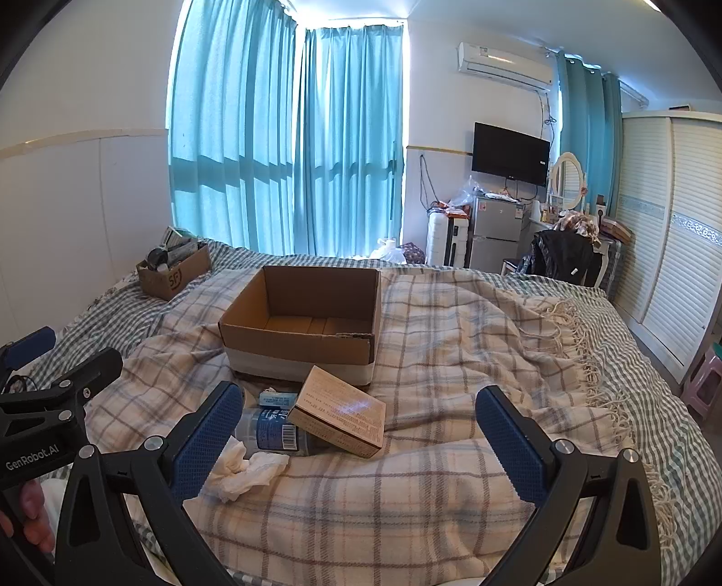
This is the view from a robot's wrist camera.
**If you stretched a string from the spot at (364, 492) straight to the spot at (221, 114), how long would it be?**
Approx. 157.2 centimeters.

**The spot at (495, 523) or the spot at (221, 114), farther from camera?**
The spot at (221, 114).

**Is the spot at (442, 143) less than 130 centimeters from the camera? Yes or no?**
No.

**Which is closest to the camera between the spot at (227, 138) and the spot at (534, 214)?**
The spot at (227, 138).

